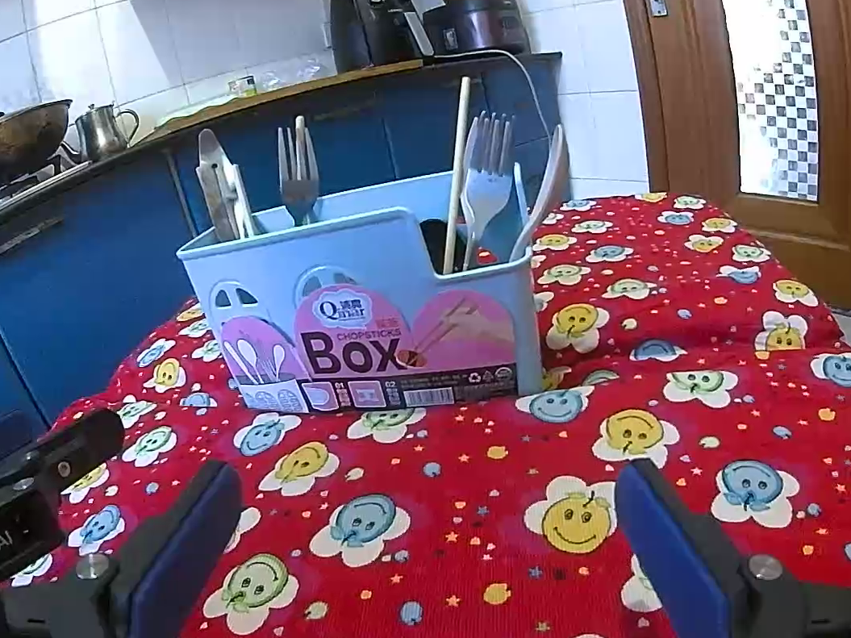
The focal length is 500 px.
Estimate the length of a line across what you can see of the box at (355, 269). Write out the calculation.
Actual size ≈ 12.6 cm
Endpoints: (346, 192), (374, 409)
Size in the image = √((374 − 346)² + (409 − 192)²) = 219 px
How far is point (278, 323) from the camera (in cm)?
25.6
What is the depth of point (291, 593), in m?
0.168
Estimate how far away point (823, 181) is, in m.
1.008
